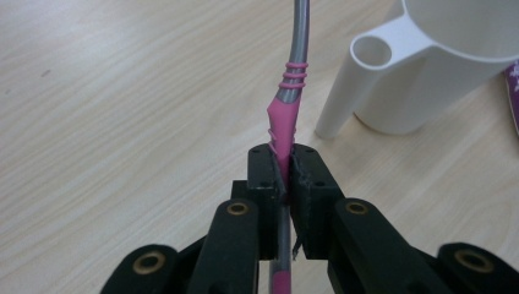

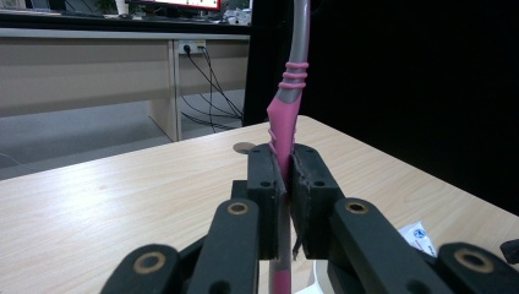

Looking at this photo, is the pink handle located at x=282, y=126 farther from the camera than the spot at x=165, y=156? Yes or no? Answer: no
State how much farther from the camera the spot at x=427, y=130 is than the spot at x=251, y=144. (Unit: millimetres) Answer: about 227 mm
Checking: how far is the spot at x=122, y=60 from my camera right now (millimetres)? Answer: about 1397 mm
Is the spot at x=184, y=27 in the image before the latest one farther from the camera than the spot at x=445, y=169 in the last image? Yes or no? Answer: no
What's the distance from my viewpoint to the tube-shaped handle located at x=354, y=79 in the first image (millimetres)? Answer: about 139 mm
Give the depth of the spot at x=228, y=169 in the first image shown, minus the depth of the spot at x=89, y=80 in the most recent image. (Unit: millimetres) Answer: -1141 mm
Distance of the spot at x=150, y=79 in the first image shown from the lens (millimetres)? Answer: about 235 mm
